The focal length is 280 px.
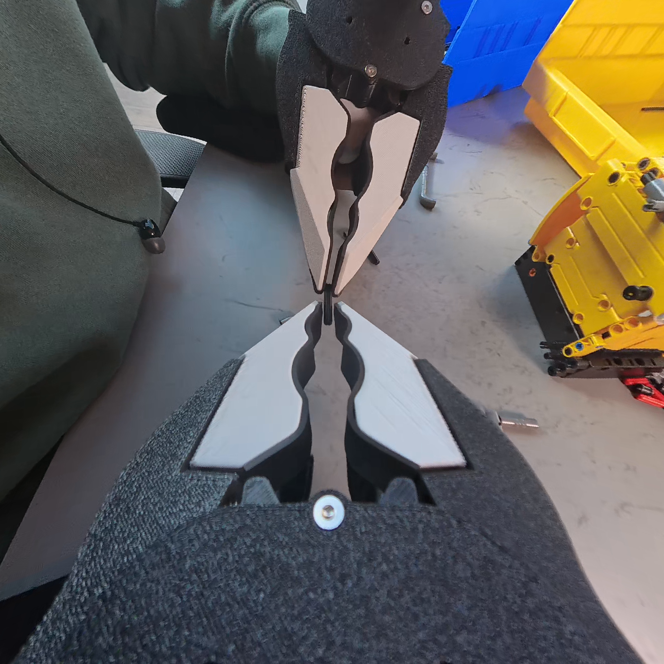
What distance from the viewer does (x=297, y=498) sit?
5.89 inches

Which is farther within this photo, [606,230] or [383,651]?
[606,230]

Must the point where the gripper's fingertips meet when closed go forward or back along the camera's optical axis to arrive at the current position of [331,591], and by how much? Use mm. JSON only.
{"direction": "back", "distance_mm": 110}

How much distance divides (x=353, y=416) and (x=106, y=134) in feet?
0.709

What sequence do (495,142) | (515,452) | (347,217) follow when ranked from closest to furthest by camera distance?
1. (515,452)
2. (347,217)
3. (495,142)

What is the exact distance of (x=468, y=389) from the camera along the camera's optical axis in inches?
7.40

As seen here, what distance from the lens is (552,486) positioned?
6.48 inches

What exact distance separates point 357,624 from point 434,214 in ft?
0.947

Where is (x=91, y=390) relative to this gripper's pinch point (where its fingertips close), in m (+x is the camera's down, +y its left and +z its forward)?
(0.047, 0.133, 0.001)

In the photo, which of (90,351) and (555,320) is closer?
(90,351)

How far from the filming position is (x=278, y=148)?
0.892ft

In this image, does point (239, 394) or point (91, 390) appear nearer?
point (239, 394)

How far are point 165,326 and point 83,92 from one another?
13.3 centimetres

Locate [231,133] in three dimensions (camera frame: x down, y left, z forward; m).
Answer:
(-0.191, 0.096, 0.268)

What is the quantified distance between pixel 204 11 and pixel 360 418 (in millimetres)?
337

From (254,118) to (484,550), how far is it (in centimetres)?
35.2

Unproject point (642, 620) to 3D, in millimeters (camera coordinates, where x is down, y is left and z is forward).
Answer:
(145, -156, 140)

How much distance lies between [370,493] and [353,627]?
0.125m

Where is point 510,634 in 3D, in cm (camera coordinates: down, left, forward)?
(4.2, -2.5, 3.9)

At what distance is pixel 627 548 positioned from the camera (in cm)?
15.4

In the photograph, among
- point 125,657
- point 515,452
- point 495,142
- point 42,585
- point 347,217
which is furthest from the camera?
point 495,142

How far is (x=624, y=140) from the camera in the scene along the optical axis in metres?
0.256

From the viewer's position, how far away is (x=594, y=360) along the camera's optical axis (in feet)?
0.585

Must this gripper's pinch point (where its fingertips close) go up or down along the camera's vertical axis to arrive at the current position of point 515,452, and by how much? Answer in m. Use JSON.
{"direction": "down", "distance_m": 0.043}

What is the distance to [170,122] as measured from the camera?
29.5cm

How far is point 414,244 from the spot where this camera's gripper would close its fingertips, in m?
0.132

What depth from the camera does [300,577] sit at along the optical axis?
0.044 meters
